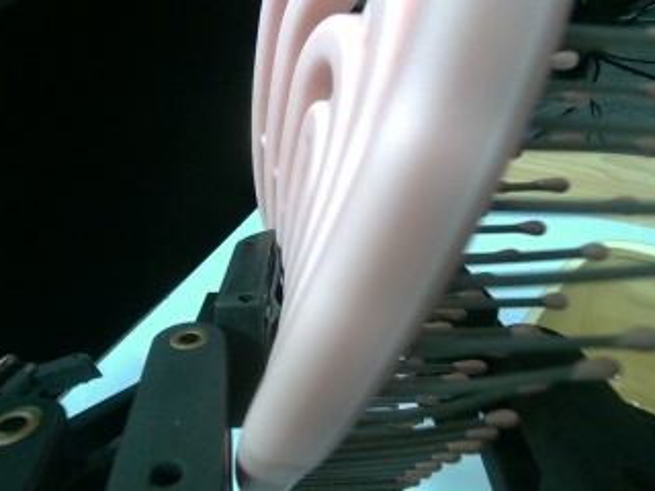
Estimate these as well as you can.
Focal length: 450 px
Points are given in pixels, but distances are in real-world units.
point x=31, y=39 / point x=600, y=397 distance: 100 centimeters
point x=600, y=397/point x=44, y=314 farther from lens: point x=44, y=314
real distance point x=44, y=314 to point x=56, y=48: 54 centimeters
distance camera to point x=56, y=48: 80 centimeters
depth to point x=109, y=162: 91 centimeters
